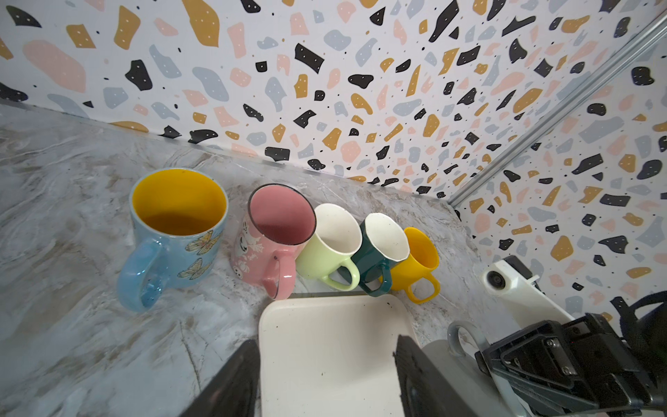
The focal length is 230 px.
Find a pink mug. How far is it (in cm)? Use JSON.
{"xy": [255, 262], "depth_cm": 28.9}
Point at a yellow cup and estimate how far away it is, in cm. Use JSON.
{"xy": [415, 268], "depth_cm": 39.4}
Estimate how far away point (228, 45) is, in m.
0.358
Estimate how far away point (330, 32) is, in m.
0.378
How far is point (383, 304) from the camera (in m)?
0.429
